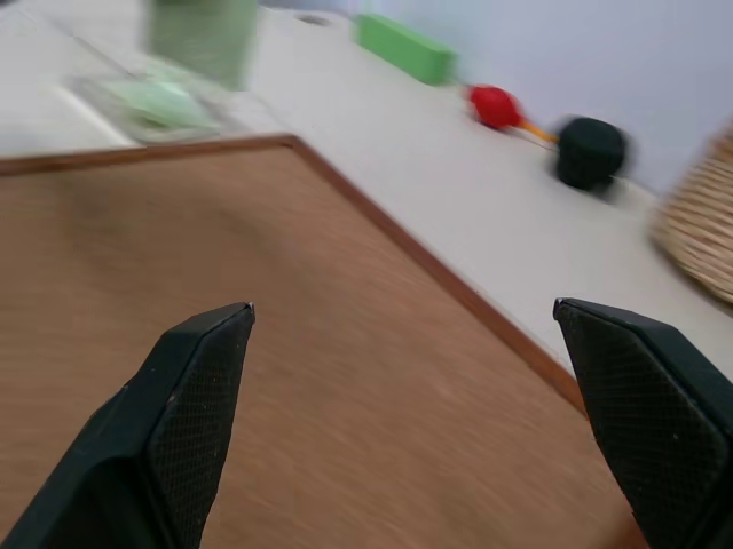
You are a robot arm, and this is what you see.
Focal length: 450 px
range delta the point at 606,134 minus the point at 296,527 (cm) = 33
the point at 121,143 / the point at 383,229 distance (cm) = 22
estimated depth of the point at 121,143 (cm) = 35
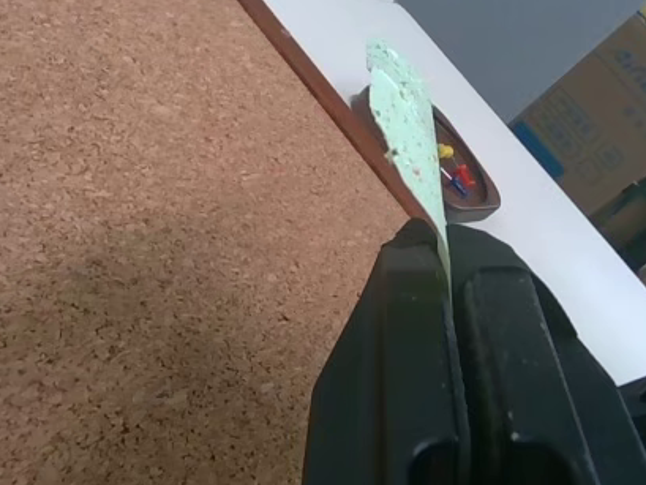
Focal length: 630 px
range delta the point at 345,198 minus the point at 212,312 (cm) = 8
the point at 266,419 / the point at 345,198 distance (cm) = 11
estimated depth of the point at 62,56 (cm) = 18
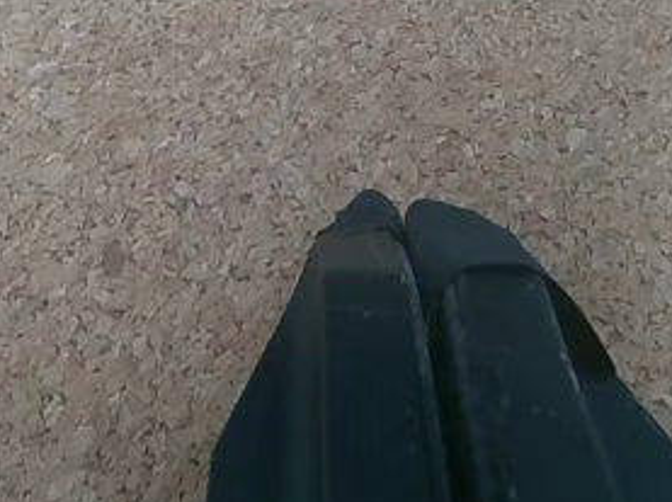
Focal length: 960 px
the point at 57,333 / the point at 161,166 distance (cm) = 2
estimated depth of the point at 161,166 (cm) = 11
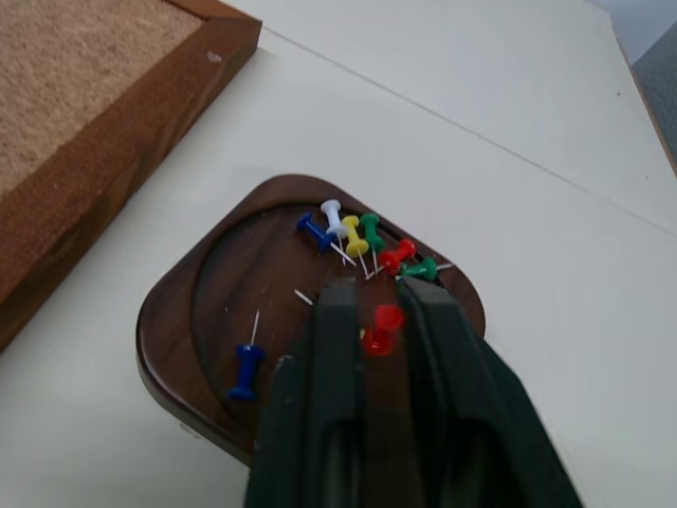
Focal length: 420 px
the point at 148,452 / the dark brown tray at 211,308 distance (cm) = 4
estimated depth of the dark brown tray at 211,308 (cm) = 12
